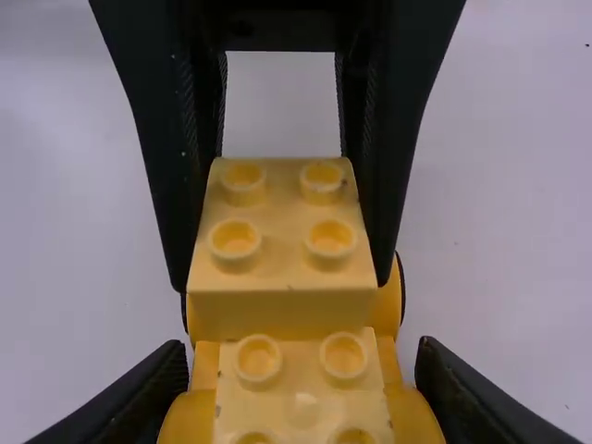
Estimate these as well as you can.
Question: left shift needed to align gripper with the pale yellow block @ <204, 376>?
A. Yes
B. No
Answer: A

